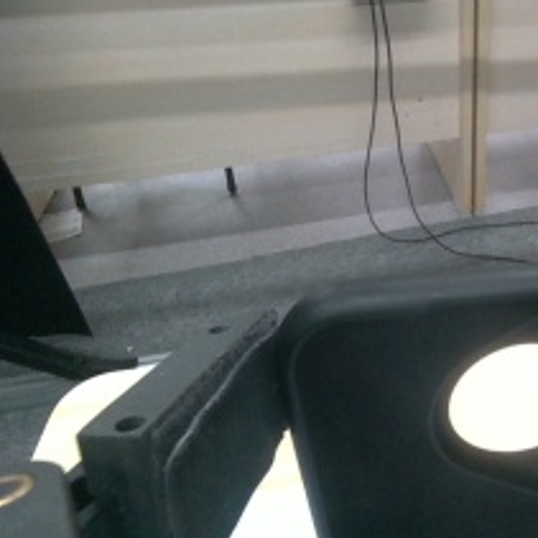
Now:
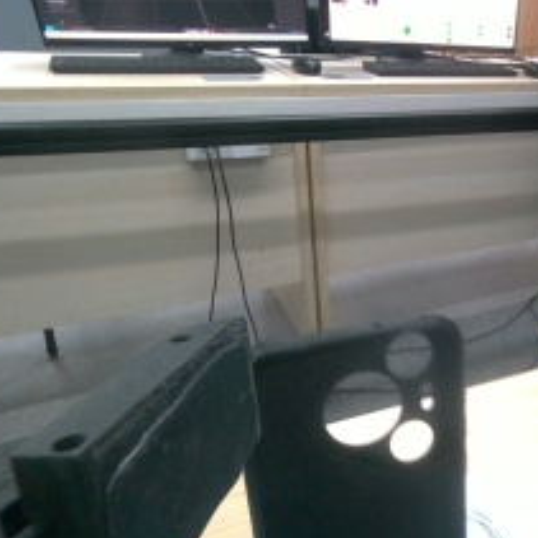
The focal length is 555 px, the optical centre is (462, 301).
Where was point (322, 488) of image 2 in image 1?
[443, 505]
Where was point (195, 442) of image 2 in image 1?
on the gripper
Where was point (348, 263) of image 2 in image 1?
[509, 121]
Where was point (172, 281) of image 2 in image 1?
[332, 129]
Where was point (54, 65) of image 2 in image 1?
out of view
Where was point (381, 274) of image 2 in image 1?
out of view
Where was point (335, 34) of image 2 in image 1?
out of view
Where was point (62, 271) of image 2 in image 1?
[233, 112]
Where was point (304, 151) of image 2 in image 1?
out of view
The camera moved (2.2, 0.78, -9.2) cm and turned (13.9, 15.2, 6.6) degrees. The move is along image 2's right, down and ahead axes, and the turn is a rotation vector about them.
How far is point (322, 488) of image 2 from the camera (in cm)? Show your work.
Same point in image 1: (443, 505)
Lens distortion: small
With the camera's turn undone = (443, 505) rotated by (-13.9, -15.2, -6.6) degrees = (314, 701)
Disparity in y = 701 − 488 = 213 px
Pixels from centre = 701 − 301 = 400 px
Depth = (focal length × move down − pixels from centre × move ahead) ÷ disparity = (555 × 0.78 − 400 × (-9.2)) ÷ 213 = (432.9 − (-3680)) ÷ 213 = 4112.9 ÷ 213 = 19.3 cm
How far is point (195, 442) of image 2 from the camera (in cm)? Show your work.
Same point in image 1: it moves with the camera, so can't triangulate
Depth ≈ 7.5 cm
